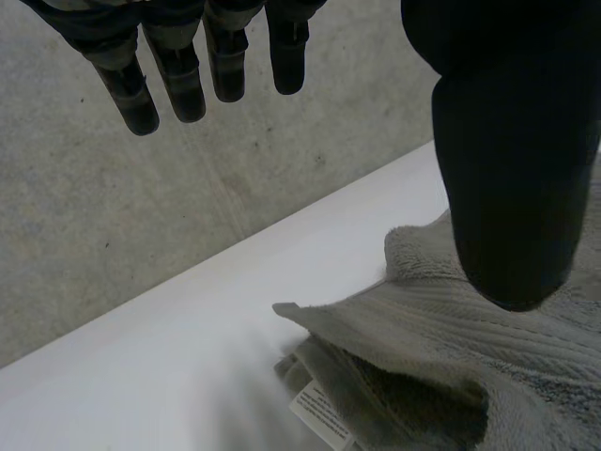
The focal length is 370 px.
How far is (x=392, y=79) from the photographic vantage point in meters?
0.814

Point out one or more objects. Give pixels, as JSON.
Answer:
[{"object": "white label", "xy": [319, 413]}]

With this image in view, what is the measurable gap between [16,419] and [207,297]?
8.81 inches

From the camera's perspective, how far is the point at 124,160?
602 millimetres

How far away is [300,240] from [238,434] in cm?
34.6

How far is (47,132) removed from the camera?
55.2 cm

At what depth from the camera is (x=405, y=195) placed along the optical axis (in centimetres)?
56.6

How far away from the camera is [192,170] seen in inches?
25.58

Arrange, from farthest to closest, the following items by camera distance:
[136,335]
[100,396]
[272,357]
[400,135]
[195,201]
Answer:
[400,135] → [195,201] → [136,335] → [100,396] → [272,357]

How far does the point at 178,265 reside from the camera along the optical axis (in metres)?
0.654

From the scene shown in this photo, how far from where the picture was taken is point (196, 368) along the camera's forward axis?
32.1 centimetres

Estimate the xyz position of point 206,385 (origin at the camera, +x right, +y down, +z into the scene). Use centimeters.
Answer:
(-7.6, 12.5, 29.2)

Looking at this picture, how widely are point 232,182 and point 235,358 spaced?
1.389 feet

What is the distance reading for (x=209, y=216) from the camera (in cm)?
67.1

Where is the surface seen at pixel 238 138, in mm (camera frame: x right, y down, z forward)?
(-117, -166, 679)

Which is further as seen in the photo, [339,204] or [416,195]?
[339,204]

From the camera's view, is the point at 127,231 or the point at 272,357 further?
the point at 127,231

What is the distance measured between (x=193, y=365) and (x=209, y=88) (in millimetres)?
491
